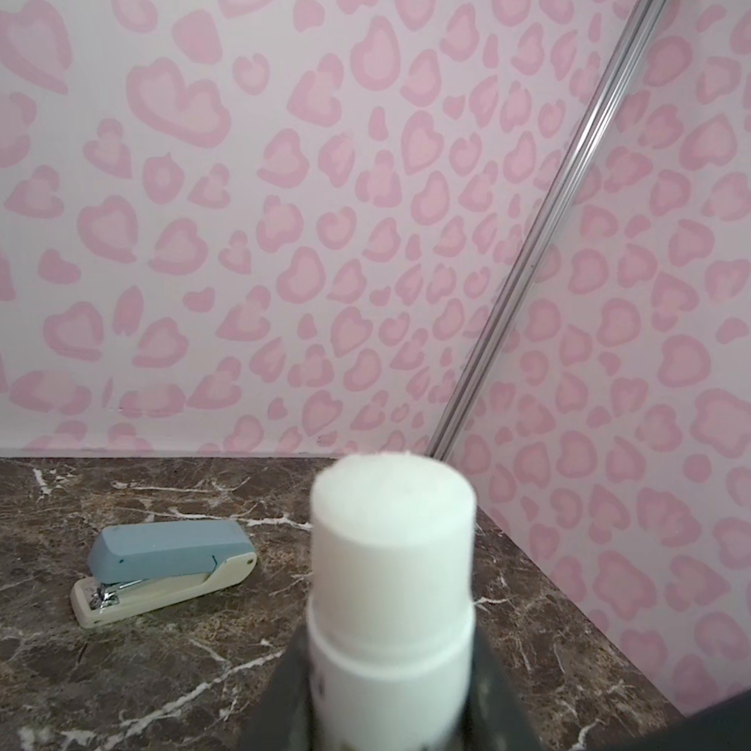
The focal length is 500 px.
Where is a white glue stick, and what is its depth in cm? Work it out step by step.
Position in the image: (391, 505)
Opposite edges: (307, 634), (472, 635)
Size in the image = √((472 − 307)² + (635 − 634)²) = 165 px
Actual size ≈ 2.3 cm
Distance from the camera = focal length × actual size / size in the image = 500 × 2.3 / 165 = 7.0 cm
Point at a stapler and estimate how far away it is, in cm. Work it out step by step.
Position in the image: (157, 564)
Opposite edges: (147, 523), (171, 603)
Size in the image = √((171 − 147)² + (603 − 523)²) = 84 px
Actual size ≈ 7.3 cm
Distance from the camera = focal length × actual size / size in the image = 500 × 7.3 / 84 = 43.5 cm
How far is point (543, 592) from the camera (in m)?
0.711
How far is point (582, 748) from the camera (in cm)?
49.9
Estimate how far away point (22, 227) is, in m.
0.475
